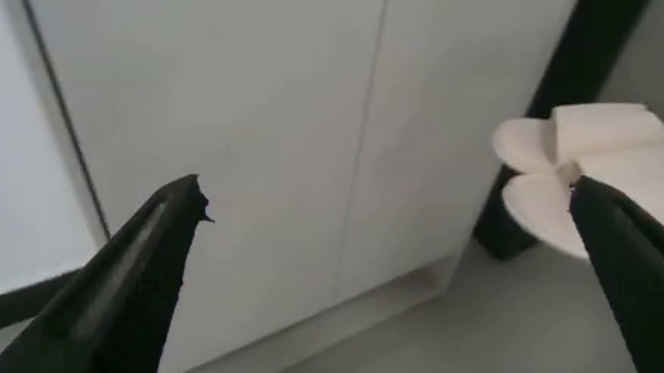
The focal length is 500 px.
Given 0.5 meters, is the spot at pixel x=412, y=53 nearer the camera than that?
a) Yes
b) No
a) Yes
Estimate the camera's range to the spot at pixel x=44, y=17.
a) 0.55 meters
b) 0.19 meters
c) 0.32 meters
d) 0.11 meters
b) 0.19 meters
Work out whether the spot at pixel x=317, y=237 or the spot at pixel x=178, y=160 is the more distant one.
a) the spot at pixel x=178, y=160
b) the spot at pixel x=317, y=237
b) the spot at pixel x=317, y=237
